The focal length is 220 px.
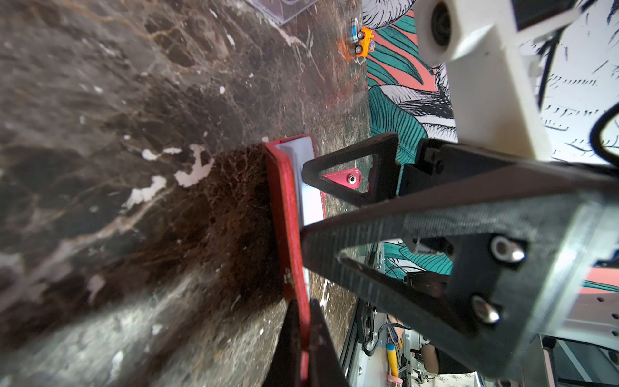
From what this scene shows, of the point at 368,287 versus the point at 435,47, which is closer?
the point at 368,287

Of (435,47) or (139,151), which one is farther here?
(435,47)

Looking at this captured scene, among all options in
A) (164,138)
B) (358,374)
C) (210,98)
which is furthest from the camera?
(358,374)

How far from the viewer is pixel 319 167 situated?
172 mm

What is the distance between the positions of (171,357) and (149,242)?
0.140ft

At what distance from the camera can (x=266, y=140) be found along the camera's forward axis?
0.144 m

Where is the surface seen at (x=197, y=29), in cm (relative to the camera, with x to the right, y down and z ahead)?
(-4.9, -6.7, 9.8)

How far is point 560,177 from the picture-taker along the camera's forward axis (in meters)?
0.061

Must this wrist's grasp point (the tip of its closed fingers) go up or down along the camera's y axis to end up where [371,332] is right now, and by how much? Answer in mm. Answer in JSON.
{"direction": "down", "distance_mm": 185}

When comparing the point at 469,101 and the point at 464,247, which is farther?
the point at 469,101

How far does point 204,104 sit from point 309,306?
0.094 m

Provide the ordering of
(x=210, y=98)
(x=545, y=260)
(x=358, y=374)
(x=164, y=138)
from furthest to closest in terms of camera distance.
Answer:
(x=358, y=374), (x=210, y=98), (x=164, y=138), (x=545, y=260)

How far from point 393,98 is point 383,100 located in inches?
1.06

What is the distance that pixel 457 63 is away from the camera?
11.1 cm

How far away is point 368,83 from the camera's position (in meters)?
0.633

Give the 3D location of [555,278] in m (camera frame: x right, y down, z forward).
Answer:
(0.071, 0.024, 0.061)

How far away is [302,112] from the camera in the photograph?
0.198 metres

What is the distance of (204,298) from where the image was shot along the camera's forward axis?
9.6 centimetres

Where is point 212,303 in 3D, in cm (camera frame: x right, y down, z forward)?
(-4.2, 5.0, 9.9)

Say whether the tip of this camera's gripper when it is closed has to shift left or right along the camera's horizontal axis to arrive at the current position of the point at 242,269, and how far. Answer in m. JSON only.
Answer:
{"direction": "left", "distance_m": 0.033}

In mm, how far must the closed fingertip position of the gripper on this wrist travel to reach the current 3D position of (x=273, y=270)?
54

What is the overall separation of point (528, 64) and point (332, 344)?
14.4 centimetres

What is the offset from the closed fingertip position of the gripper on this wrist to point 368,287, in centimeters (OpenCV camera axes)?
(2.4, -1.5, -1.4)

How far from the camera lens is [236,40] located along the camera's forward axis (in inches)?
4.77

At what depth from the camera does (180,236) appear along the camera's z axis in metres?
0.087

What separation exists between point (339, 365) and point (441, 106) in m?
0.668

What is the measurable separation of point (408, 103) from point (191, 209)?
25.69 inches
